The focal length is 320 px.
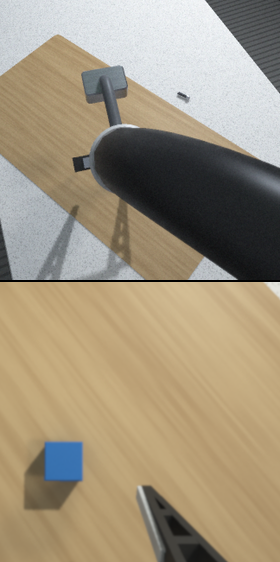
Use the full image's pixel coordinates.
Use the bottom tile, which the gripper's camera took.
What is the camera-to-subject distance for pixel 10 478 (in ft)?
0.56

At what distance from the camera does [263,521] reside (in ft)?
0.65

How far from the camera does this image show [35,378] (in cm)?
17.8

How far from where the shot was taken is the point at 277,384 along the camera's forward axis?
0.682ft

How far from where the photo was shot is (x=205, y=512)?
0.19m

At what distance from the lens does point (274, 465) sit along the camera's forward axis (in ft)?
0.67

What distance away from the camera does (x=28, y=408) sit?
0.578 feet
